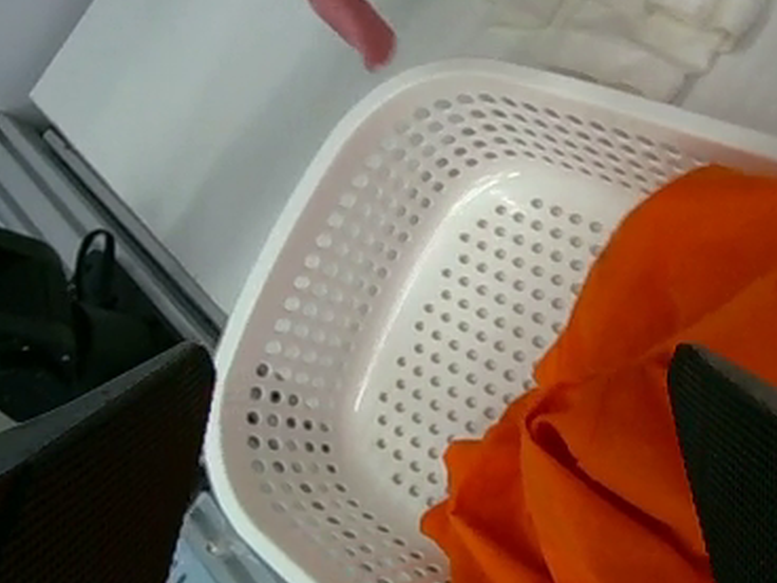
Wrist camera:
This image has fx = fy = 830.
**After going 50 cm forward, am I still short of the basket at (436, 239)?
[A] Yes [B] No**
B

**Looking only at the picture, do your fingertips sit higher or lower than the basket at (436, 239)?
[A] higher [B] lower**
B

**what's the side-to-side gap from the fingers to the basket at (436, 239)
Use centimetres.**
left: 0.6 cm

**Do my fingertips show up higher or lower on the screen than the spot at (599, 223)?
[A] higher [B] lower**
B

